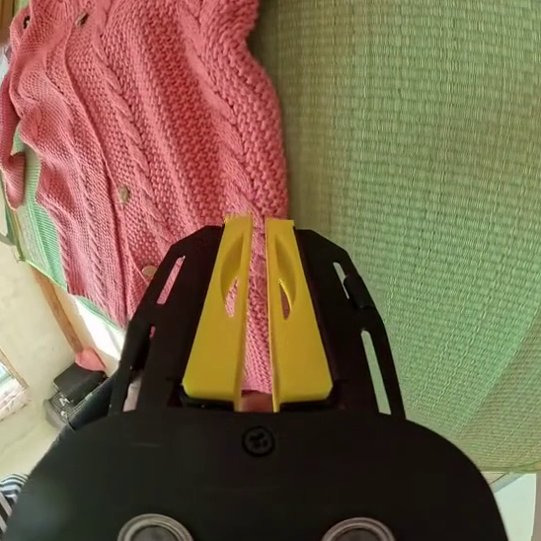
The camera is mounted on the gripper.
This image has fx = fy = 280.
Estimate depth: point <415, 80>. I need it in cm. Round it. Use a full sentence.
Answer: The depth of point <415, 80> is 12 cm.
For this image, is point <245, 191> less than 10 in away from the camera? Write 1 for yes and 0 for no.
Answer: 1
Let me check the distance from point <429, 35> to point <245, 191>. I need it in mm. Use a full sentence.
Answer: The 3D distance between point <429, 35> and point <245, 191> comes to 153 mm.
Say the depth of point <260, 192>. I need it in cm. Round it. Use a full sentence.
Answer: From the viewpoint of this photo, point <260, 192> is 17 cm away.
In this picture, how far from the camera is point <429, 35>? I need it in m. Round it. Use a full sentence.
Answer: From the lens, point <429, 35> is about 0.10 m away.
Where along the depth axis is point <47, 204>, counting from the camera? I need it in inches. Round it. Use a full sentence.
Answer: The estimated depth of point <47, 204> from the camera is 14 in.
